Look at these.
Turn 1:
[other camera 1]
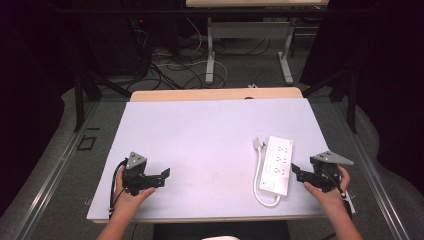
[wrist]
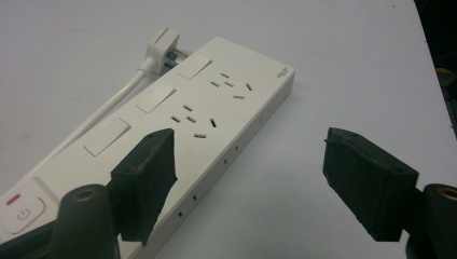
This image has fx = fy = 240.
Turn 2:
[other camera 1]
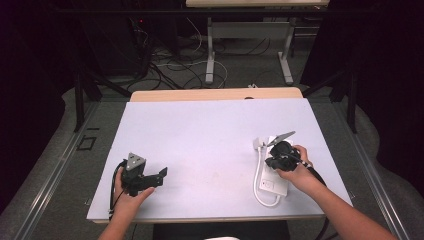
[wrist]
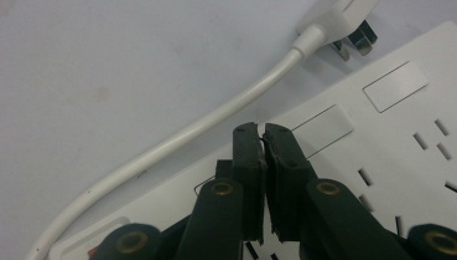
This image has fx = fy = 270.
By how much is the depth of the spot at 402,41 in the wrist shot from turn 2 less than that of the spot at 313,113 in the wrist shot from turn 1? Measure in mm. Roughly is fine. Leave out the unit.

42

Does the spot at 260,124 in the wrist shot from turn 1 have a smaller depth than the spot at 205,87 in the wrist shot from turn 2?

no

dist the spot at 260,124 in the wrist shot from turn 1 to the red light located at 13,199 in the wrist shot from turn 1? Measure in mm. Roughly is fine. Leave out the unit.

159

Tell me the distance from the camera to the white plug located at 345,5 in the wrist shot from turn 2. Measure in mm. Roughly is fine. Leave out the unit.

120

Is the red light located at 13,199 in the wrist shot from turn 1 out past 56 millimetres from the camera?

yes

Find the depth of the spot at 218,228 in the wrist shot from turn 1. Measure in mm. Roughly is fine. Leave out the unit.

144

